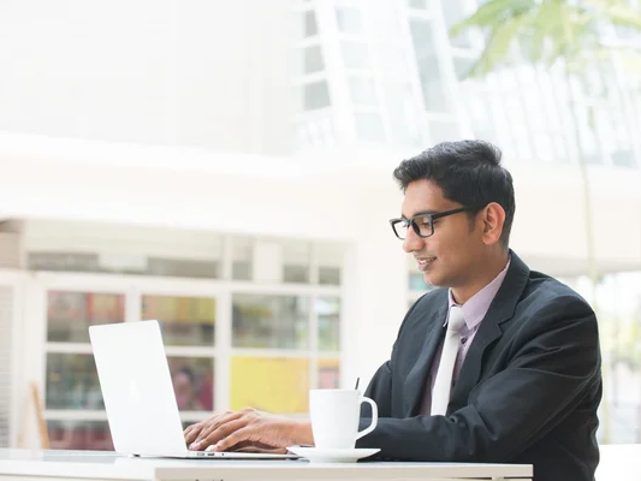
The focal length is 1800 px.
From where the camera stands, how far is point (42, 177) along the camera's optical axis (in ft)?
54.8

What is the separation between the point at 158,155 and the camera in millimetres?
16884

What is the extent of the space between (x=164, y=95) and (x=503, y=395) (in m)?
13.7

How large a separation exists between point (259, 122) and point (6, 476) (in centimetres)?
1436

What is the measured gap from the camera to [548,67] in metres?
18.2

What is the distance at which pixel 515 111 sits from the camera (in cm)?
1976

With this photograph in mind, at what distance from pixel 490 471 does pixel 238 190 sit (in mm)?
14941

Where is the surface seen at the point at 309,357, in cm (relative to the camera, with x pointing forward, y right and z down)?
(1945, -12, 127)

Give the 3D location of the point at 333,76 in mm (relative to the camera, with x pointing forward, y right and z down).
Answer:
(17937, 132, -1634)

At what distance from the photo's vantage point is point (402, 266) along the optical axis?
1888 cm

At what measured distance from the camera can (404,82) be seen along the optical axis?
18.7 m

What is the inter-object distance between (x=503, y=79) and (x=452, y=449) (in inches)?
664

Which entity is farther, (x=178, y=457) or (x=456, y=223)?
(x=456, y=223)

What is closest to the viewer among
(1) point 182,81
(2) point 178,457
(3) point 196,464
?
(3) point 196,464

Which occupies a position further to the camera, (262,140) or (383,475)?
(262,140)

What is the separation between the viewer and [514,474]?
3.11 meters

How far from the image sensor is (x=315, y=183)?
1844cm

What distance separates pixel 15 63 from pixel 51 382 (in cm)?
317

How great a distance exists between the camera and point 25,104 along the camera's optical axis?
16.3 m

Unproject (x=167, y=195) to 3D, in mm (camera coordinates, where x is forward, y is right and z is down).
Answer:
(17438, -1477, -436)

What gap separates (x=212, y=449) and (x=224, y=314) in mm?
15435

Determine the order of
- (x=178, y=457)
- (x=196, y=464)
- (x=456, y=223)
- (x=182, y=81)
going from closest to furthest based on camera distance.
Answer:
1. (x=196, y=464)
2. (x=178, y=457)
3. (x=456, y=223)
4. (x=182, y=81)

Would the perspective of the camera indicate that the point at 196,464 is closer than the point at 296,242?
Yes
